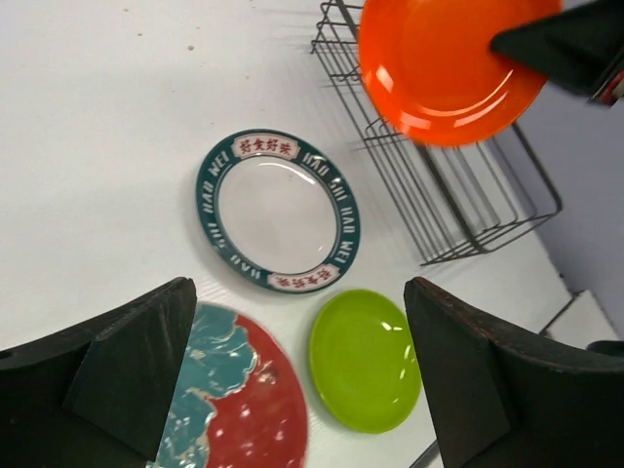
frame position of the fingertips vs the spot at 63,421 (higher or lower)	higher
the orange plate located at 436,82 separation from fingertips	234 mm
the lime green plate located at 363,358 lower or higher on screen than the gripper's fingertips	lower
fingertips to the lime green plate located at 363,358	300 mm
